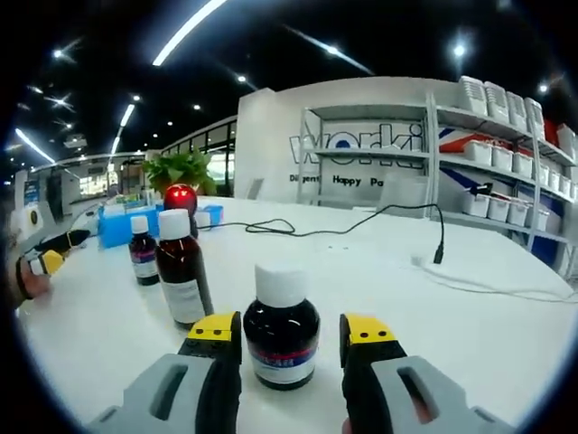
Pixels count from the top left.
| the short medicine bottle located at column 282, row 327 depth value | 8.7 cm. |
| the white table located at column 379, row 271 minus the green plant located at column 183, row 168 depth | -37.5 cm. |
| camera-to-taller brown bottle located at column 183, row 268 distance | 13.8 cm. |
